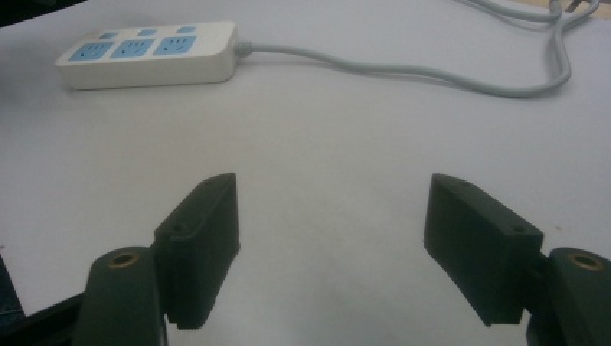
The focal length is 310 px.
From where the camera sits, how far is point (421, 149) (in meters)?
0.21

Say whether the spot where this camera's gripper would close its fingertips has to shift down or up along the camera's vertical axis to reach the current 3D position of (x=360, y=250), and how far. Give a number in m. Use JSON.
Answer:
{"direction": "down", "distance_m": 0.033}

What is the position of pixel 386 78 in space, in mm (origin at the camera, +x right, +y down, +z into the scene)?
(71, -81, 267)

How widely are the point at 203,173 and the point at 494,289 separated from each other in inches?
7.26

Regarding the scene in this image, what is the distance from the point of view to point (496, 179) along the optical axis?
19.3 cm

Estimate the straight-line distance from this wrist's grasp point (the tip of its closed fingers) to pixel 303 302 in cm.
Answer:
7.2

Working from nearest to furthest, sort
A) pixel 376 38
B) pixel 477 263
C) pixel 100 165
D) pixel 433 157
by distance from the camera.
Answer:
pixel 477 263
pixel 433 157
pixel 100 165
pixel 376 38

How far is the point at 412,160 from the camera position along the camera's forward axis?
207 mm

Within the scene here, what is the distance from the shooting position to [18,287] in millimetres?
173

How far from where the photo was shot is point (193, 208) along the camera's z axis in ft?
0.26

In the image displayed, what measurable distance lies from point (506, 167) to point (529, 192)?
0.067ft

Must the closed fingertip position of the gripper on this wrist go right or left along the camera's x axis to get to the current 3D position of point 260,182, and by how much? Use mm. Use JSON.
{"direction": "left", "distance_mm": 38}

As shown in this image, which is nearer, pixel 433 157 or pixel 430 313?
pixel 430 313

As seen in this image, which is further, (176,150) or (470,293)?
(176,150)

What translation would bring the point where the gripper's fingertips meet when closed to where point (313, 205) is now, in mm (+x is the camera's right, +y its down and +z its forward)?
(-3, 11, 79)

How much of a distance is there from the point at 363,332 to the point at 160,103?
0.788ft

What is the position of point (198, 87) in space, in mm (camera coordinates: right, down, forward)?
(-96, -78, 282)

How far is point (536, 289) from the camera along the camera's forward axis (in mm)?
68

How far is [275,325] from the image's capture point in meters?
0.15

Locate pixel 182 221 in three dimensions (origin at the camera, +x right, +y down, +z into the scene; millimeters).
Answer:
(-28, 11, 73)

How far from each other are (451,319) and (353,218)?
2.74 inches

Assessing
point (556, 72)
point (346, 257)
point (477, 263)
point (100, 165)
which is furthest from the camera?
point (556, 72)

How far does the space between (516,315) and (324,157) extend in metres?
0.15

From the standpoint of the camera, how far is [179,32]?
292 millimetres

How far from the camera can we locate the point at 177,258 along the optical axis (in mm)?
68

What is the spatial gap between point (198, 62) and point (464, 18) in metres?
0.27
